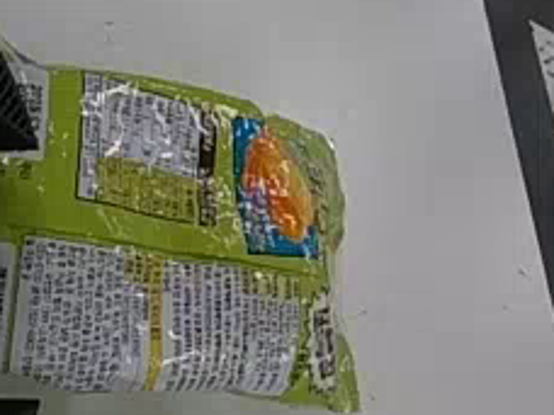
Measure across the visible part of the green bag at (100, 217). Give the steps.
Actual size ≈ 13.1 cm
Endpoints: (98, 75), (103, 390)
Size in the image = √((103 − 98)² + (390 − 75)²) = 315 px
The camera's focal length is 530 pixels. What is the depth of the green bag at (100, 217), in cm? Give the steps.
Distance from the camera = focal length × actual size / size in the image = 530 × 13.1 / 315 = 22.0 cm
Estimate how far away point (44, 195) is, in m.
0.200
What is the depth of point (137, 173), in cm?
22.1
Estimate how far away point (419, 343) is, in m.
0.352
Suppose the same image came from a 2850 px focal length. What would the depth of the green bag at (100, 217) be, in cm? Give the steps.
Distance from the camera = focal length × actual size / size in the image = 2850 × 13.1 / 315 = 118.5 cm
